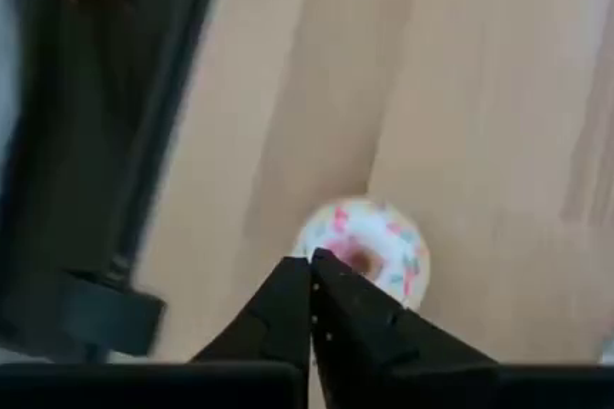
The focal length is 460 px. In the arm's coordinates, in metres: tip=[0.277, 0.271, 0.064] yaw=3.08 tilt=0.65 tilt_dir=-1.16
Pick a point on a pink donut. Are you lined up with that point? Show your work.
Pink donut: pixel (376, 247)
Where the gripper would land, going straight down: (346, 275)
Offset right in the image ≈ 0.013 m
Offset up in the image ≈ 0.008 m
Image right, in the arm's axes = (cos(yaw), sin(yaw)) = (cos(3.08), sin(3.08)) = (-0.998, 0.062)
Image up, in the arm's axes = (-sin(yaw), cos(yaw)) = (-0.062, -0.998)
Move = offset right × image right + offset up × image up = 0.013 × (-0.998, 0.062) + 0.008 × (-0.062, -0.998) = (-0.013, -0.007) m
Target = tip + move = (0.277, 0.271) + (-0.013, -0.007) = (0.264, 0.264) m
Length of the move = √((-0.013)² + (-0.007)²) = 0.015 m
Lined up (within 0.02 m)? 0.015 < 0.02, so yes
